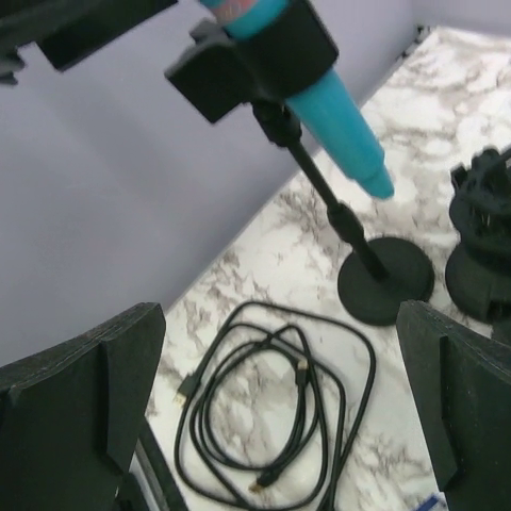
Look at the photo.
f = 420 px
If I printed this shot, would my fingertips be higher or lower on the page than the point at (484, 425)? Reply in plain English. In the shot, the fingertips appear higher than the point at (484, 425).
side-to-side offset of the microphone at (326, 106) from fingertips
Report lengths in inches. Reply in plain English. The TCP must translate sideways to align with the microphone at (326, 106), by 0.9in right.
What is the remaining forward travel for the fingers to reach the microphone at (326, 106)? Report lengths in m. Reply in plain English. The forward offset of the microphone at (326, 106) from the gripper's fingertips along the gripper's axis is 0.139m.
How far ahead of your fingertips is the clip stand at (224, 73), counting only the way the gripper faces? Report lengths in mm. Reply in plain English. Along the gripper's pointing direction, the clip stand at (224, 73) lies ahead of the fingertips by 154mm.
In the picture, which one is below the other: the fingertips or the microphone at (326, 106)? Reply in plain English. The fingertips appear below the microphone at (326, 106) in the picture.
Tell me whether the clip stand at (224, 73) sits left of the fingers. yep
